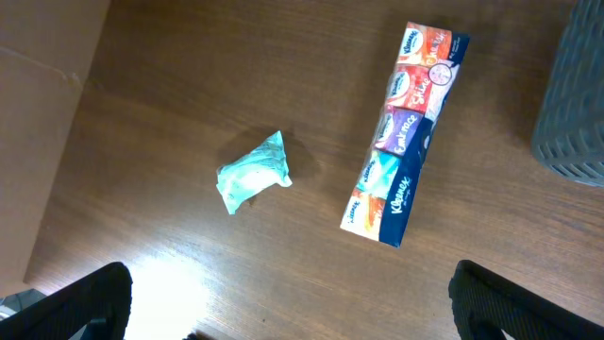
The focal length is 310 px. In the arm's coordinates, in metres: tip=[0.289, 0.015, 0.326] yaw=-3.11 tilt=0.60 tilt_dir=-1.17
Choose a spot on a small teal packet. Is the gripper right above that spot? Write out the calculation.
Small teal packet: pixel (260, 170)
Going straight down, the gripper lands at: (356, 221)
Gap right in the image ≈ -0.129 m
Gap up in the image ≈ 0.064 m
Image right, in the arm's axes = (cos(yaw), sin(yaw)) = (cos(-3.11), sin(-3.11)) = (-1.000, -0.032)
Image up, in the arm's axes = (-sin(yaw), cos(yaw)) = (0.032, -1.000)
Move = gap right * image right + gap up * image up = -0.129 * (-1.000, -0.032) + 0.064 * (0.032, -1.000) = (0.131, -0.060) m
Target = tip + move = (0.289, 0.015) + (0.131, -0.060) = (0.420, -0.045) m
Distance to move = sqrt(0.131^2 + (-0.060)^2) = 0.144 m
Lined up (within 0.02 m)? 0.144 >= 0.02, so no
